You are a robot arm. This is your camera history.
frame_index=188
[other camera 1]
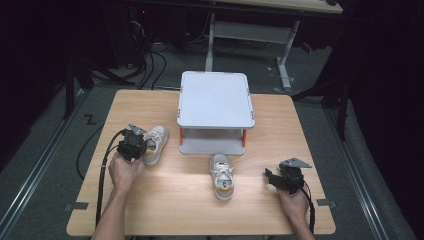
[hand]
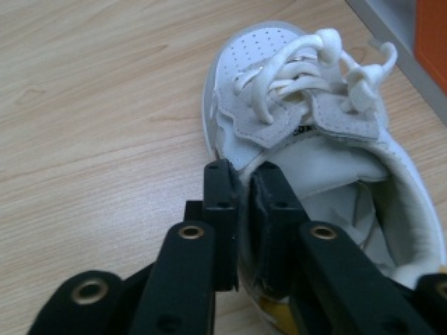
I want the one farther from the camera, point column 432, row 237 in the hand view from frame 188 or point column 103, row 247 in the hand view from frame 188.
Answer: point column 103, row 247 in the hand view from frame 188
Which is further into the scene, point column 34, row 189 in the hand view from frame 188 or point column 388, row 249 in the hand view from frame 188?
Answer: point column 34, row 189 in the hand view from frame 188
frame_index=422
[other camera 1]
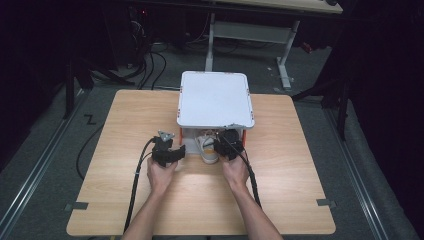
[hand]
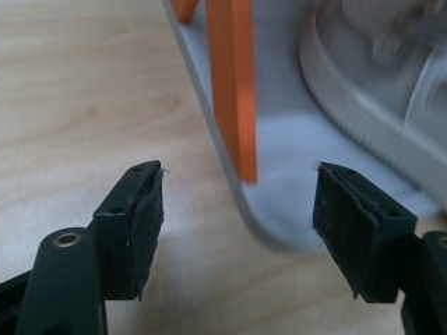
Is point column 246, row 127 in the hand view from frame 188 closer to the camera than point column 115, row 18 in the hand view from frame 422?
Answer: yes
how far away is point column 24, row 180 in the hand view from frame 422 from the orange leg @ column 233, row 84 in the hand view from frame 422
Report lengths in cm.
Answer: 9.4
